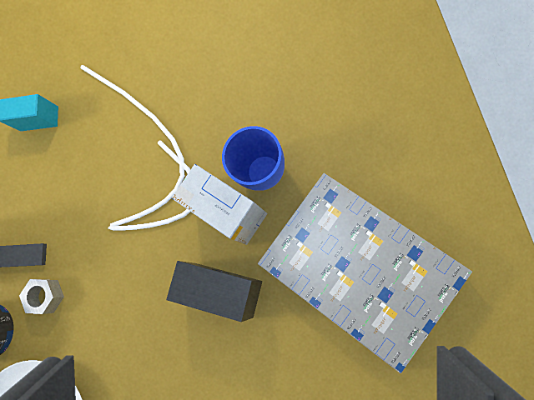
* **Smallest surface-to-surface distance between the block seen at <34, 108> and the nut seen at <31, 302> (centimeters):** 19
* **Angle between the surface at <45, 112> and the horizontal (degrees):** 90
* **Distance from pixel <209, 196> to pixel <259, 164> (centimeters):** 9
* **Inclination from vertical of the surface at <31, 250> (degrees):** 90
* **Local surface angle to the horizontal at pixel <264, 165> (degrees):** 0
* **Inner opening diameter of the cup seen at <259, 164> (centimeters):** 6
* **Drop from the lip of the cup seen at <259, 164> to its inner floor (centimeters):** 7
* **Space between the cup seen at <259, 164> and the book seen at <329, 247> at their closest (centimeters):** 3
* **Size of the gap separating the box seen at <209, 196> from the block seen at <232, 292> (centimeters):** 3
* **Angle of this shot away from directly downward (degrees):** 15
